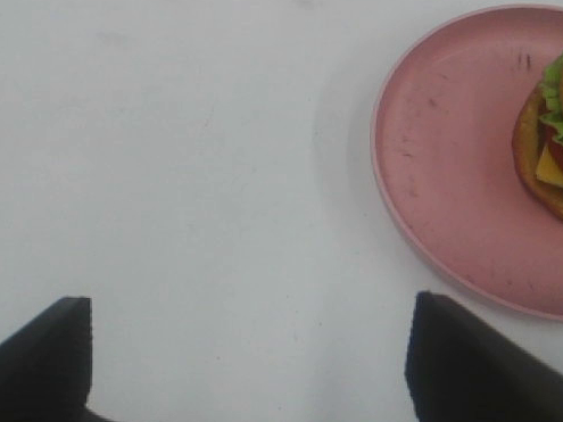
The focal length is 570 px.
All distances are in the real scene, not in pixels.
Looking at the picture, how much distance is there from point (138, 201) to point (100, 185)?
28mm

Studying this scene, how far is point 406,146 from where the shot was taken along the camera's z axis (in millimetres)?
368

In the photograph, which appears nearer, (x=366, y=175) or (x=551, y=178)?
(x=551, y=178)

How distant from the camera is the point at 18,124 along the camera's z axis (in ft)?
1.227

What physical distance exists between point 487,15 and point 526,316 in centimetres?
19.5

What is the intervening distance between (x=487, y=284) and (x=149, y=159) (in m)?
0.219

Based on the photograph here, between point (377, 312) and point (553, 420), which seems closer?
point (553, 420)

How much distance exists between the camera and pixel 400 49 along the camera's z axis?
15.94 inches

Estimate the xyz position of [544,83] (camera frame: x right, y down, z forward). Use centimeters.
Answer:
(14.7, -7.2, 32.8)

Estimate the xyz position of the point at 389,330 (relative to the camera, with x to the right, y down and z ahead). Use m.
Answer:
(0.061, 0.067, 0.329)

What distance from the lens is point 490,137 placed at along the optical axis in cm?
37.3

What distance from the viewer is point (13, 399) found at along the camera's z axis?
81mm

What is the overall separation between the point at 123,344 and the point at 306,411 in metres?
0.108

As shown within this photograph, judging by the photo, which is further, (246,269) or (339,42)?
(339,42)

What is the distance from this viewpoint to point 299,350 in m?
0.323

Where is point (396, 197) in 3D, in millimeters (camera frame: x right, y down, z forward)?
(71, -9, 355)

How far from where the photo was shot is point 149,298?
13.06 inches

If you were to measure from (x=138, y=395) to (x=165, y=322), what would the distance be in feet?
0.134

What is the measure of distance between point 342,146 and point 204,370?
0.165 meters

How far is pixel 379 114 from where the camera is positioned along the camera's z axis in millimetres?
361

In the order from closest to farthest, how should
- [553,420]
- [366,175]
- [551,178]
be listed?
[553,420], [551,178], [366,175]

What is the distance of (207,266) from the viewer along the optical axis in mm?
340

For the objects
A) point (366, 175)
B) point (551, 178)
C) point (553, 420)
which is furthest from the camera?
point (366, 175)
